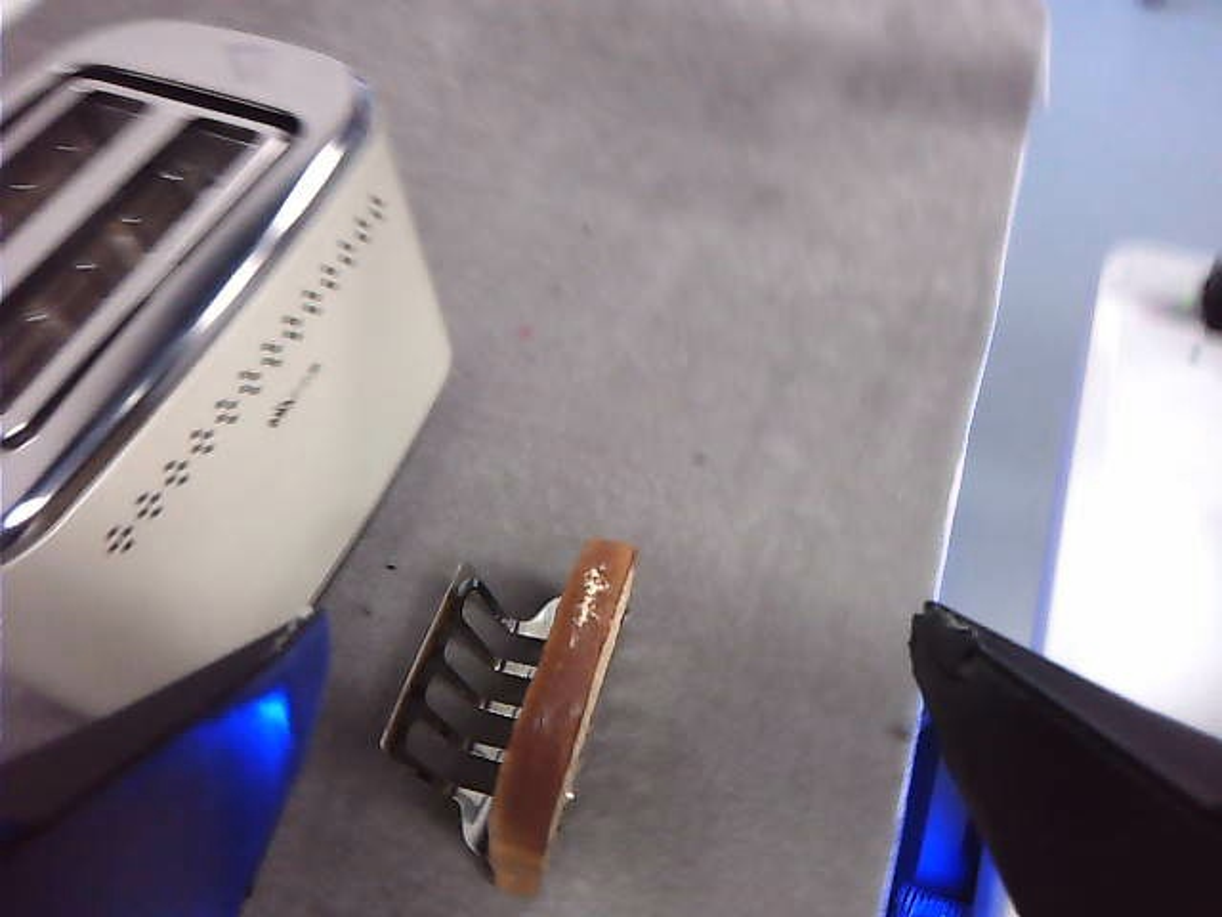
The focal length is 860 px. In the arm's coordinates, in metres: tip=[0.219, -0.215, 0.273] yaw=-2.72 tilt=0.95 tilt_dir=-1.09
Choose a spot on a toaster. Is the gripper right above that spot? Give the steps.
Toaster: pixel (226, 348)
Where the gripper would land: (683, 888)
Offset right in the image: about -0.144 m
Offset up in the image: about 0.145 m
Image right, in the arm's axes = (cos(yaw), sin(yaw)) = (cos(-2.72), sin(-2.72)) = (-0.912, -0.409)
Image up, in the arm's axes = (-sin(yaw), cos(yaw)) = (0.409, -0.912)
Move = offset right * image right + offset up * image up = -0.144 * (-0.912, -0.409) + 0.145 * (0.409, -0.912) = (0.191, -0.073) m
Goal = tip + move = (0.219, -0.215) + (0.191, -0.073) = (0.410, -0.288) m
Length of the move = sqrt(0.191^2 + (-0.073)^2) = 0.204 m
Lined up (within 0.02 m)? 0.204 >= 0.02, so no
